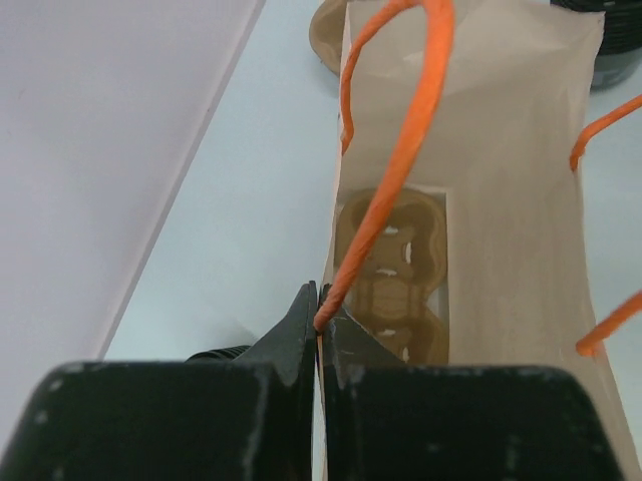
nearest pick (point <10, 210>, point <129, 410>) - point <129, 410>
the pale-blue worktop located at <252, 200> to point <29, 359> straight line - 17 inches
nearer the camera, point <249, 53> or point <282, 310> - point <282, 310>
the pale-blue worktop located at <252, 200> observed depth - 22 inches
distance camera to point <93, 277> - 24 inches
